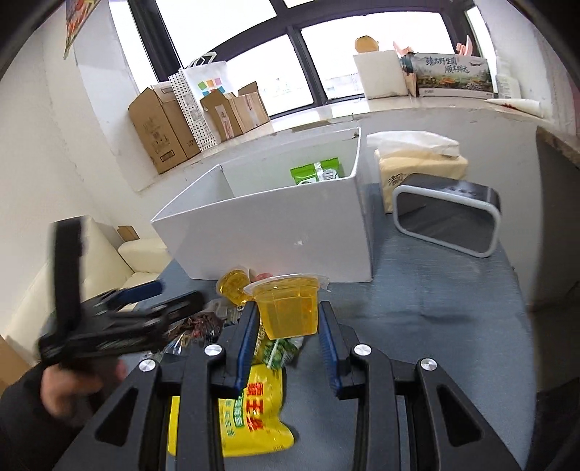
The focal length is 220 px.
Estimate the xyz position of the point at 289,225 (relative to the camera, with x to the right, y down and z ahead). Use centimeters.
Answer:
(0.3, -2.3, 20.5)

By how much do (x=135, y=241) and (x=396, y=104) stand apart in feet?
4.320

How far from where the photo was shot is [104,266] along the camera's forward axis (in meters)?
0.964

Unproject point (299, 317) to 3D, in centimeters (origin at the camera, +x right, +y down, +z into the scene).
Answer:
(0.7, 3.5, 11.4)

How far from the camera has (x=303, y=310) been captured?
113mm

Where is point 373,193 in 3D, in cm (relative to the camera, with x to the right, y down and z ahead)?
(15.1, -9.8, 35.6)

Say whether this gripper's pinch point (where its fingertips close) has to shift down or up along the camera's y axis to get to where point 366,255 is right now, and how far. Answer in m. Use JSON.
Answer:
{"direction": "up", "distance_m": 0.032}

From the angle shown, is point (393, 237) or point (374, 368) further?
point (393, 237)

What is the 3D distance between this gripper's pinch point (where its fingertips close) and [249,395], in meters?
0.091

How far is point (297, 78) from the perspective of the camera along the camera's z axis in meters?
0.792

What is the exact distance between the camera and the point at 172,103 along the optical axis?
67.8cm

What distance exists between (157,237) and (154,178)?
284 mm

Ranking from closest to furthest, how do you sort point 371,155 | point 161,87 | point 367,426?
point 367,426
point 371,155
point 161,87

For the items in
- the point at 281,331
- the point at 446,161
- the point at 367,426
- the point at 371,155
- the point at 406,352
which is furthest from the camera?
the point at 371,155

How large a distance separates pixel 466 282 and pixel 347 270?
0.132 meters

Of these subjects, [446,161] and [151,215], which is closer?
[446,161]

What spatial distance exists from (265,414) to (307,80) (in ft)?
3.555

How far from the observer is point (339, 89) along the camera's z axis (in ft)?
2.547

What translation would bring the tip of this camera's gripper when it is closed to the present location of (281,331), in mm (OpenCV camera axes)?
(-4, 8, -13)

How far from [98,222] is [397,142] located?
1.559m

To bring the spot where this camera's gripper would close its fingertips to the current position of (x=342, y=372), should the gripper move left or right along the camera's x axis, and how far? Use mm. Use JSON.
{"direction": "right", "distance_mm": 18}

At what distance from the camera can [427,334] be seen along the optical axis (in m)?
0.155

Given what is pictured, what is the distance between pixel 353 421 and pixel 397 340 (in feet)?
0.257

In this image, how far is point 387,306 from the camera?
0.194 meters

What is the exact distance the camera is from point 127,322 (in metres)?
0.124

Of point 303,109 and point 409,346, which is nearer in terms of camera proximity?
point 409,346

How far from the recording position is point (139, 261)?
3.333 feet
